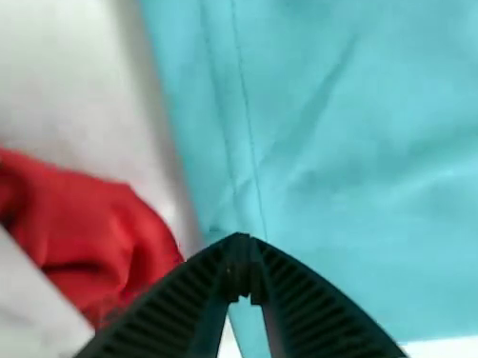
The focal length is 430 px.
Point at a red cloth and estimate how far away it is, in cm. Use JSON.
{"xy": [80, 233], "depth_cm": 12.4}
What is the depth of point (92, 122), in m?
0.125
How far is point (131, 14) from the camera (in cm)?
11.1
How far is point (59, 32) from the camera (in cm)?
11.2
